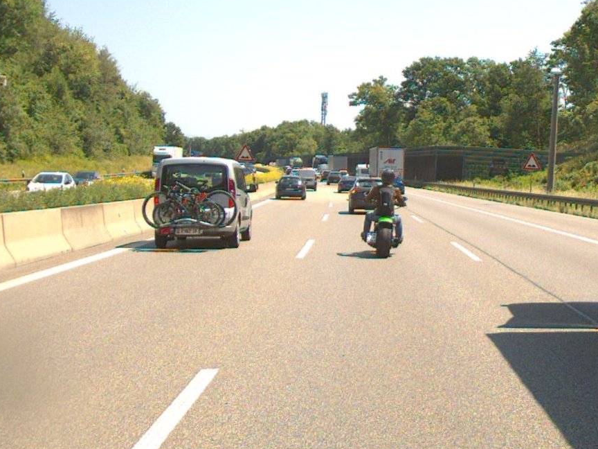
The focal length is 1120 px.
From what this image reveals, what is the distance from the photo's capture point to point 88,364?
30.6ft

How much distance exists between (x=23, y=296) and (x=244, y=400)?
734 cm

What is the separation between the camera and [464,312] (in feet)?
41.8

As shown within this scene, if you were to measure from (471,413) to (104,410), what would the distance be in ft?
7.83

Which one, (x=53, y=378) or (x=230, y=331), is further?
(x=230, y=331)

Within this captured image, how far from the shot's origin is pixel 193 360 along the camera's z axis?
954 centimetres

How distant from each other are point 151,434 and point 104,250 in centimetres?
1665

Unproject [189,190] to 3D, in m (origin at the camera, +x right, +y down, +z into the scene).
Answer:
(-2.17, -0.65, 22.50)

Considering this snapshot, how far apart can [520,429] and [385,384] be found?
66.9 inches

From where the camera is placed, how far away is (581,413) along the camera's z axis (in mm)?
7288

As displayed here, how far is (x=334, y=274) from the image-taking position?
17.5 metres

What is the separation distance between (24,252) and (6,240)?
2.17 ft

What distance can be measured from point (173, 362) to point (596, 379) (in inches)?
134

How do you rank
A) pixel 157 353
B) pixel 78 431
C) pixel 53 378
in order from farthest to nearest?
1. pixel 157 353
2. pixel 53 378
3. pixel 78 431

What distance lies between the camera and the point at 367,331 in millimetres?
11343

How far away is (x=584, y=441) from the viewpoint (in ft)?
21.4

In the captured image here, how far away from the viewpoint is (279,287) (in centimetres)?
1559

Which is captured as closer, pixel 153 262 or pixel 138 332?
pixel 138 332

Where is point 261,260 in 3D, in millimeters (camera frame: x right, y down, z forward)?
(-657, 619, 20392)

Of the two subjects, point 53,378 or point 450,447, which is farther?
point 53,378

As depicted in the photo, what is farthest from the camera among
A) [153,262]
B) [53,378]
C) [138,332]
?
[153,262]

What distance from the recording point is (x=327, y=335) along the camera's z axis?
10919mm

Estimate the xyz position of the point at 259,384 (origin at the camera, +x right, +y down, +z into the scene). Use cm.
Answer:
(-29, 113, 839)
